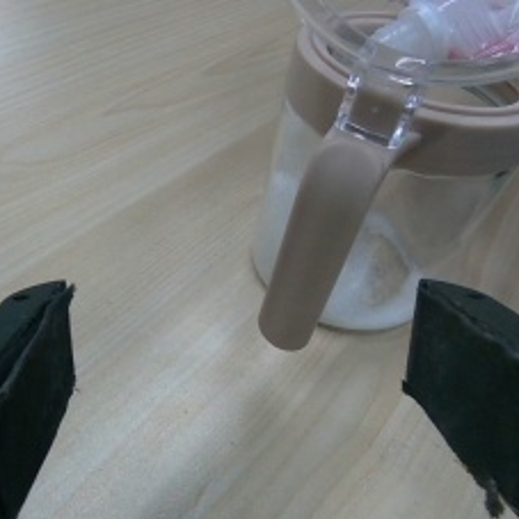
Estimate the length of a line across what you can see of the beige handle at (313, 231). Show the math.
Actual size ~ 1.7 cm
Edge pixels: (289, 219), (348, 249)
Apparent size = sqrt((348 - 289)**2 + (249 - 219)**2) = 66 px
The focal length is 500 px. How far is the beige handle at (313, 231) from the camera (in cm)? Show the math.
Distance = focal length * actual size / apparent size = 500 * 1.7 / 66 = 12.9 cm
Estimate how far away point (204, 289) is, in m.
0.204
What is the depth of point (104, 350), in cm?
17.9
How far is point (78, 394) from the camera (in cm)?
16.7
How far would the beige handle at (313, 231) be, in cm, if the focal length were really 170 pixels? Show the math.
Distance = focal length * actual size / apparent size = 170 * 1.7 / 66 = 4.4 cm
